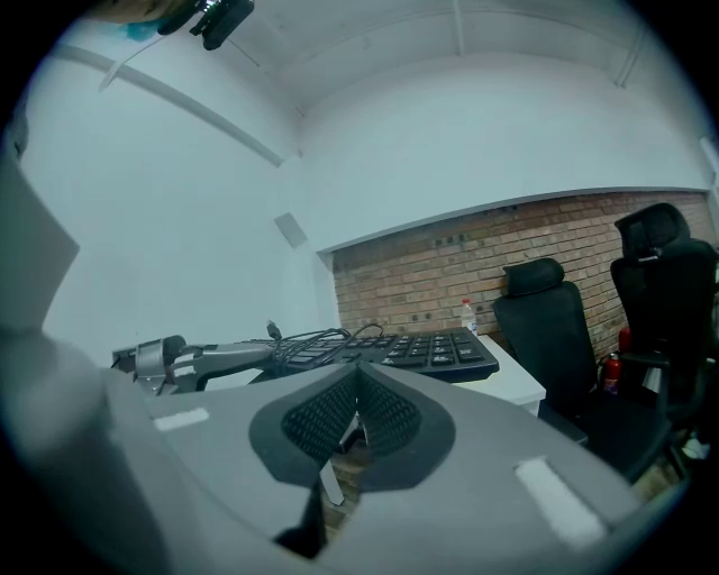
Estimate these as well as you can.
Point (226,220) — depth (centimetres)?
67.4 cm
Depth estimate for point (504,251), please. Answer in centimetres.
60.1 cm
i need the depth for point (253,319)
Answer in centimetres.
72.1 cm
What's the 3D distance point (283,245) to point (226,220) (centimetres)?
32.0 cm
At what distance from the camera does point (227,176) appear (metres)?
0.668 m
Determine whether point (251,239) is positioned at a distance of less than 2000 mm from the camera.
Yes
